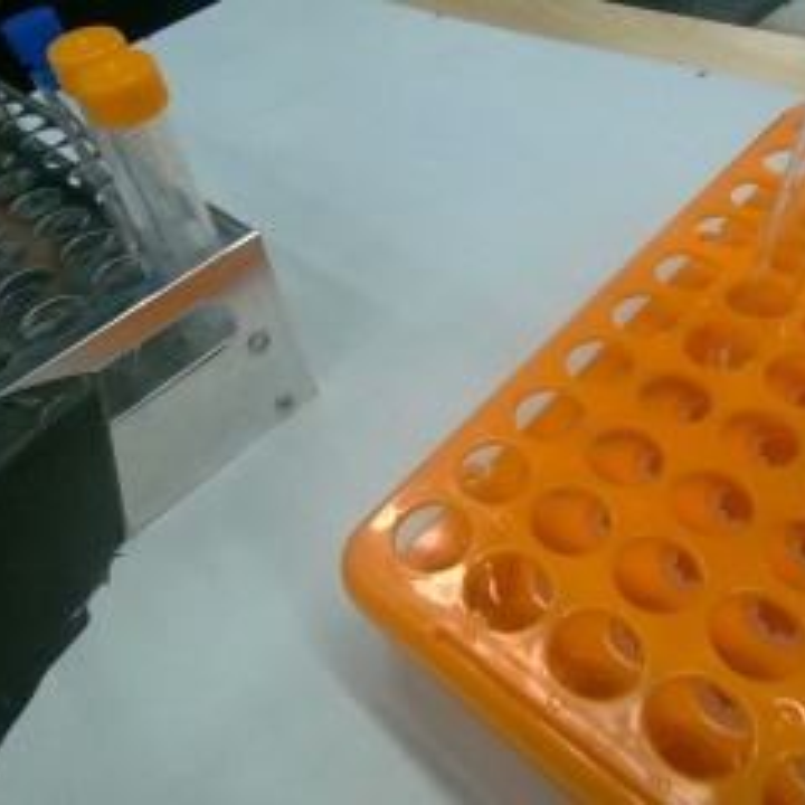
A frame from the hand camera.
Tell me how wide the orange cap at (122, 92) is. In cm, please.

Looks like 2.1 cm.

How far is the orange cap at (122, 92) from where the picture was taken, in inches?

Around 7.1 in.

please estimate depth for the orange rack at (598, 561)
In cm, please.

I'd say 15.8 cm.

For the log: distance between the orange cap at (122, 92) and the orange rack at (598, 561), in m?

~0.160 m

